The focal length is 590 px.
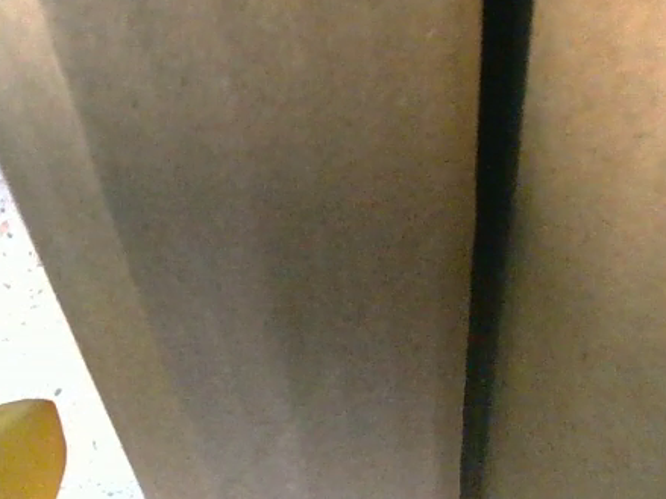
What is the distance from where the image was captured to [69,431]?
0.876 ft

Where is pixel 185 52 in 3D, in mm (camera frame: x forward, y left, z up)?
(41, 11, 14)

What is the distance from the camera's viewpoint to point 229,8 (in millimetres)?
39

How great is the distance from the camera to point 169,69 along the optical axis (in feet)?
0.139

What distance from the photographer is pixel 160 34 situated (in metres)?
0.041

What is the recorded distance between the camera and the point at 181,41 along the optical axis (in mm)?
41

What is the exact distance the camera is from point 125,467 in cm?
29.7

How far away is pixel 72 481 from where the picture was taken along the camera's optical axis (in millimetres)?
282

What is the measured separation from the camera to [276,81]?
4.3 cm

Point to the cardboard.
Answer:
[270, 237]
